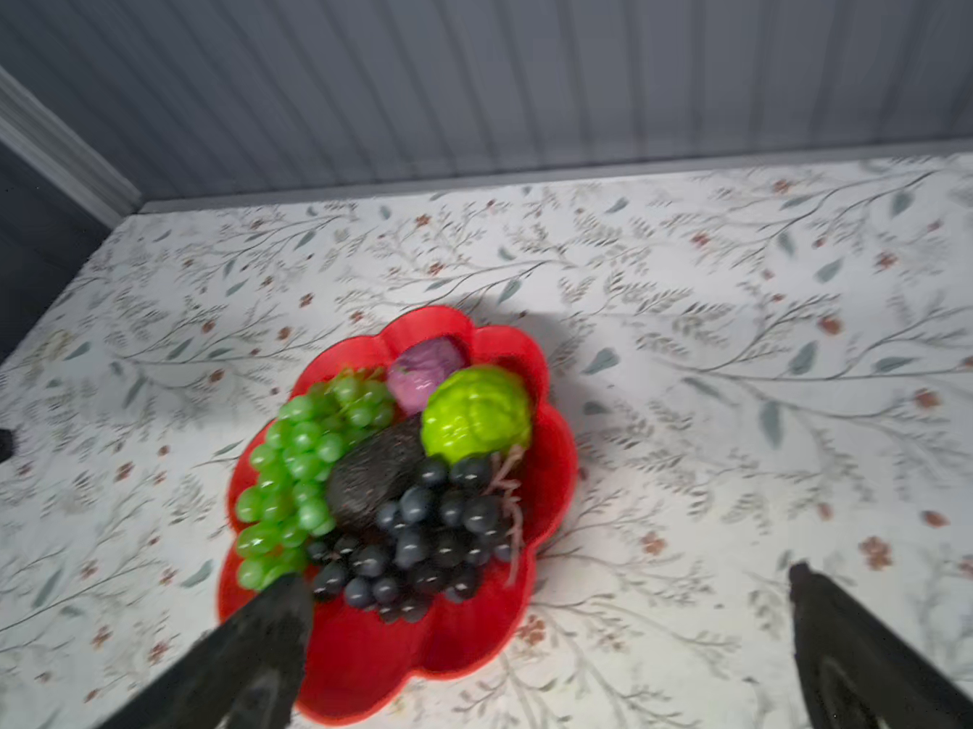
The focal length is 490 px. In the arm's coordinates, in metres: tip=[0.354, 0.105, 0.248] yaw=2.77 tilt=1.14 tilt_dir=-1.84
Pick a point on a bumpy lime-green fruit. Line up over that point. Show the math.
Bumpy lime-green fruit: at (475, 417)
Going straight down, the gripper lands at: (639, 683)
Offset right in the picture ≈ -0.084 m
Offset up in the picture ≈ 0.128 m
Picture right, in the arm's axes = (cos(yaw), sin(yaw)) = (cos(2.77), sin(2.77)) = (-0.932, 0.363)
Picture up, in the arm's axes = (-sin(yaw), cos(yaw)) = (-0.363, -0.932)
Move = offset right * picture right + offset up * picture up = -0.084 * (-0.932, 0.363) + 0.128 * (-0.363, -0.932) = (0.032, -0.150) m
Target = tip + move = (0.354, 0.105) + (0.032, -0.150) = (0.386, -0.045) m
Length of the move = sqrt(0.032^2 + (-0.150)^2) = 0.153 m
Lined up before the move (within 0.02 m)? 0.153 >= 0.02, so no
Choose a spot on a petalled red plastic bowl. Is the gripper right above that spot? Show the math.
Petalled red plastic bowl: at (369, 655)
Going straight down, the gripper lands at: (639, 683)
Offset right in the picture ≈ -0.159 m
Offset up in the picture ≈ 0.014 m
Picture right, in the arm's axes = (cos(yaw), sin(yaw)) = (cos(2.77), sin(2.77)) = (-0.932, 0.363)
Picture up, in the arm's axes = (-sin(yaw), cos(yaw)) = (-0.363, -0.932)
Move = offset right * picture right + offset up * picture up = -0.159 * (-0.932, 0.363) + 0.014 * (-0.363, -0.932) = (0.143, -0.071) m
Target = tip + move = (0.354, 0.105) + (0.143, -0.071) = (0.497, 0.034) m
Length of the move = sqrt(0.143^2 + (-0.071)^2) = 0.160 m
Lined up (within 0.02 m)? 0.160 >= 0.02, so no
